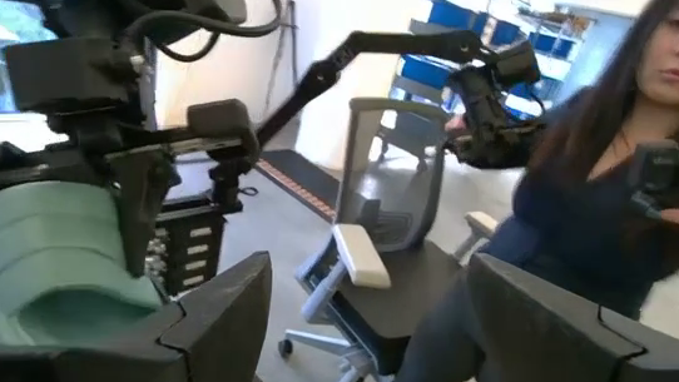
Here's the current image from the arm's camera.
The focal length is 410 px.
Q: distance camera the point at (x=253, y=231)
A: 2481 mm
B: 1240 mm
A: A: 2481 mm
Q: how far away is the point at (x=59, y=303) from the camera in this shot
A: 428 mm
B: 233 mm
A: B: 233 mm
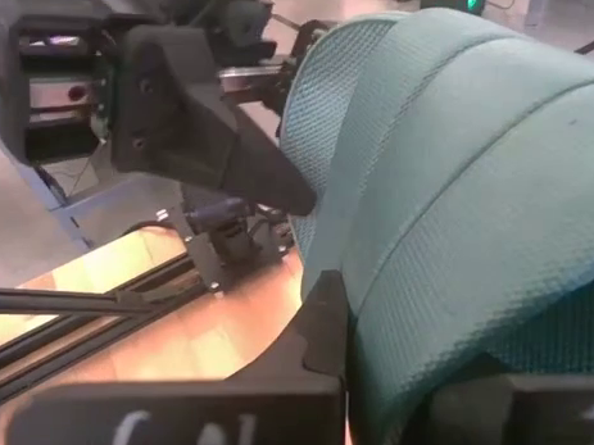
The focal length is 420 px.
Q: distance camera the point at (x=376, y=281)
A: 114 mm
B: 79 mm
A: B: 79 mm
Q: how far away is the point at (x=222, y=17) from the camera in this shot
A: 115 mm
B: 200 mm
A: B: 200 mm
